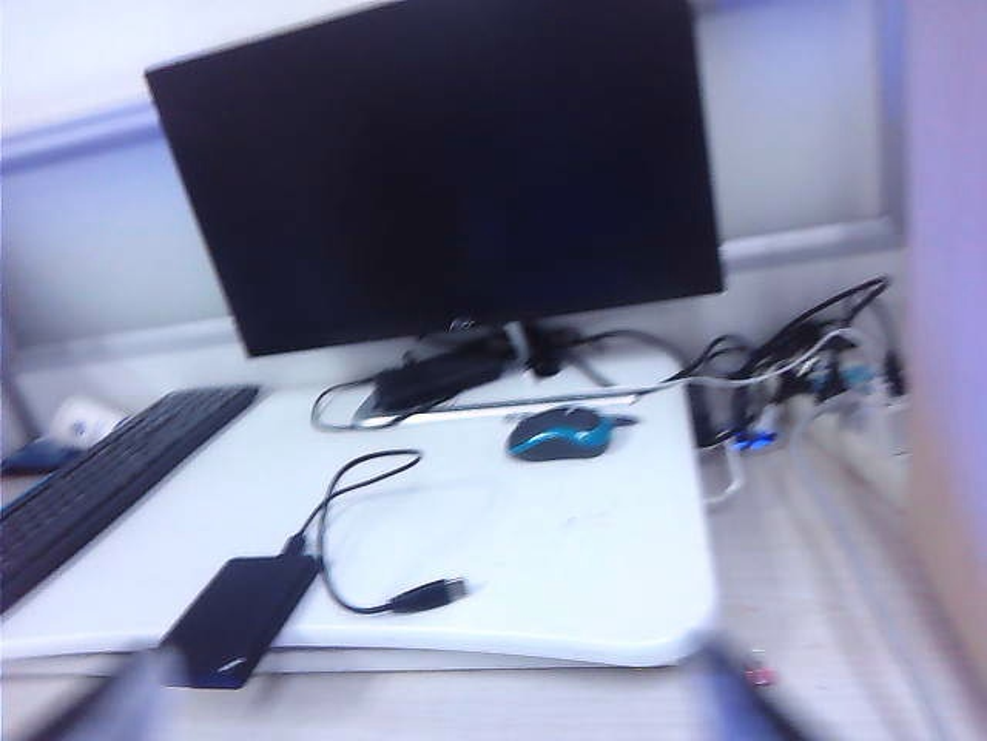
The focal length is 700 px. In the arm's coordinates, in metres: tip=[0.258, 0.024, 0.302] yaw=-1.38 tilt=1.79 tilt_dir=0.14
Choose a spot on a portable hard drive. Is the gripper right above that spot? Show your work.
Portable hard drive: at (238, 618)
Where the gripper would land: below the image
Gap right in the image: about -0.225 m
Gap up in the image: about 0.324 m
Image right, in the arm's axes = (cos(yaw), sin(yaw)) = (cos(-1.38), sin(-1.38)) = (0.190, -0.982)
Image up, in the arm's axes = (-sin(yaw), cos(yaw)) = (0.982, 0.190)
Move = gap right * image right + gap up * image up = -0.225 * (0.190, -0.982) + 0.324 * (0.982, 0.190) = (0.275, 0.283) m
New position = tip + move = (0.258, 0.024) + (0.275, 0.283) = (0.533, 0.307) m
Length of the move = sqrt(0.275^2 + 0.283^2) = 0.395 m
Lined up (within 0.02 m)? 0.395 >= 0.02, so no
